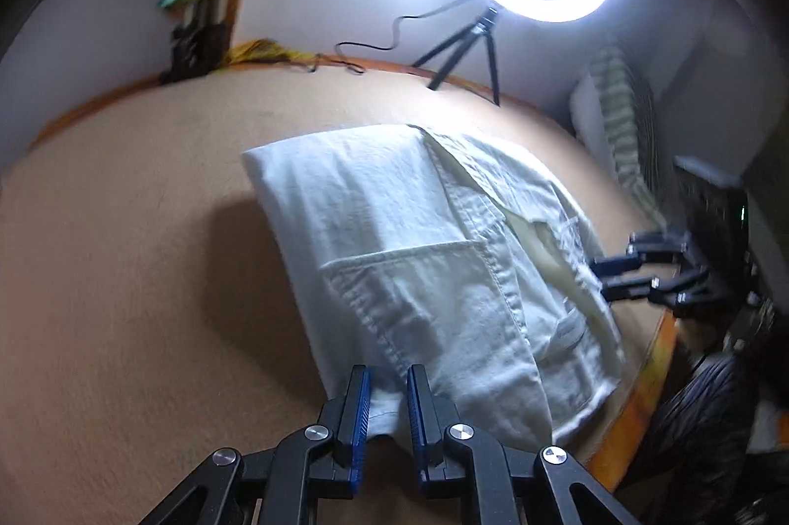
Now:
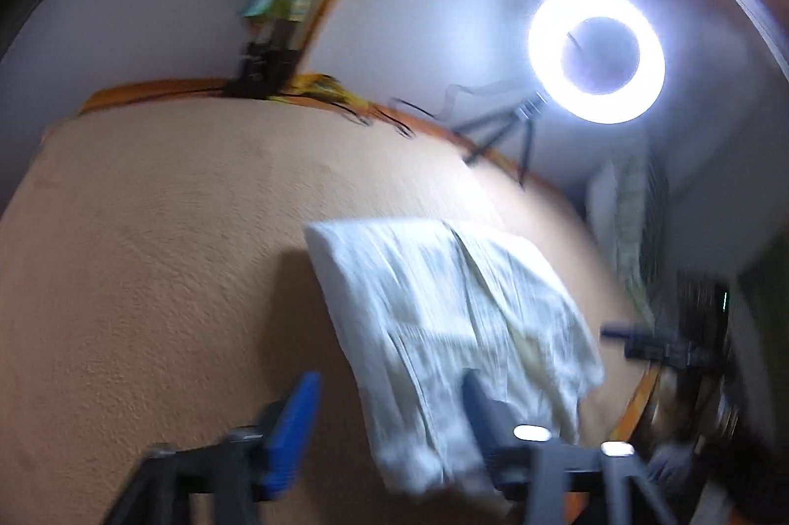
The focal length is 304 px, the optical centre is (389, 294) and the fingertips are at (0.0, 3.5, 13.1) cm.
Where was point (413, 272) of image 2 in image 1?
[372, 179]
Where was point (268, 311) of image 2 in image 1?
[207, 259]
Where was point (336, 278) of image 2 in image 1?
[269, 202]
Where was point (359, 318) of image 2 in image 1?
[296, 244]
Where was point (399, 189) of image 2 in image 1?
[355, 118]
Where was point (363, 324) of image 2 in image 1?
[301, 251]
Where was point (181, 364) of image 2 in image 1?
[120, 338]
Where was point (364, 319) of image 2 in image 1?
[302, 244]
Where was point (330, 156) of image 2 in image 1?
[273, 104]
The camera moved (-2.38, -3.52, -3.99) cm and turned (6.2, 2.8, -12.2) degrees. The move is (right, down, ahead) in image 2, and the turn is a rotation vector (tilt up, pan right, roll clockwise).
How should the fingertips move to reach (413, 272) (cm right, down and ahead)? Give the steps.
In image 1: (372, 179)
Lens distortion: too large to triangulate
Depth ≈ 20.1 cm
Right of the camera = (x − centre x) × depth / focal length = (413 − 389) × 20.1 / 304 = 1.6 cm
Down from the camera = (y − centre y) × depth / focal length = (272 − 294) × 20.1 / 304 = -1.5 cm
Offset = (right, down, depth) − fingertips = (1.6, -1.5, 20.1) − (0.0, 3.5, 13.1) = (1.6, -5.0, 7.0) cm
Between the fingers? no
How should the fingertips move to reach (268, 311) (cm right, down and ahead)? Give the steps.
In image 1: (207, 259)
Lens distortion: too large to triangulate
Depth ≈ 17.8 cm
Right of the camera ≈ -7.5 cm
Down from the camera ≈ 1.0 cm
Offset = (right, down, depth) − fingertips = (-7.5, 1.0, 17.8) − (0.0, 3.5, 13.1) = (-7.5, -2.5, 4.7) cm
Between the fingers? no
